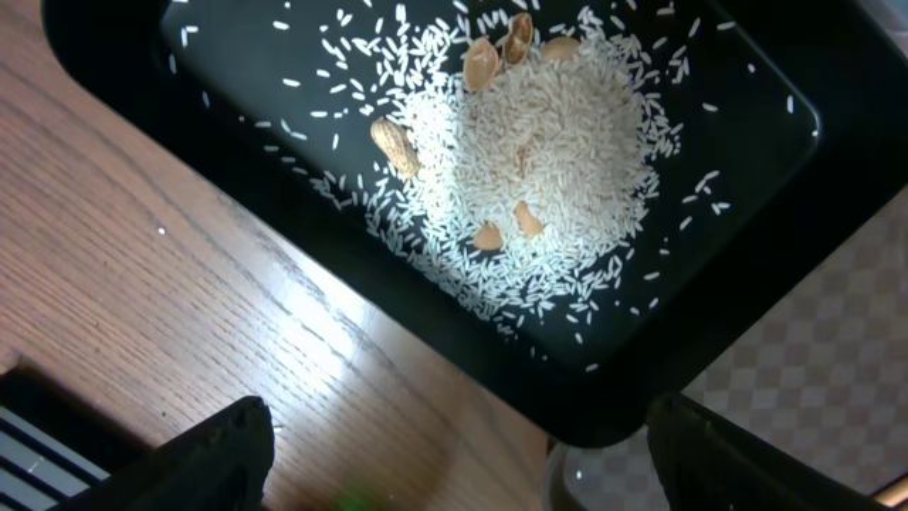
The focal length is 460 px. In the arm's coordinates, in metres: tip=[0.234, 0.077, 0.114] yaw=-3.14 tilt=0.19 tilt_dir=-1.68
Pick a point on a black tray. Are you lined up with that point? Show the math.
Black tray: at (805, 183)
Spot straight below the gripper: (450, 259)
Offset right in the image ≈ 0.155 m
Offset up in the image ≈ 0.037 m
Image right, in the arm's axes = (cos(yaw), sin(yaw)) = (cos(-3.14), sin(-3.14)) = (-1.000, -0.002)
Image up, in the arm's axes = (-sin(yaw), cos(yaw)) = (0.002, -1.000)
Move = offset right × image right + offset up × image up = 0.155 × (-1.000, -0.002) + 0.037 × (0.002, -1.000) = (-0.155, -0.037) m
Target = tip + move = (0.234, 0.077) + (-0.155, -0.037) = (0.079, 0.040) m
Length of the move = √((-0.155)² + (-0.037)²) = 0.159 m
Lined up (within 0.02 m)? 0.159 ≥ 0.02, so no
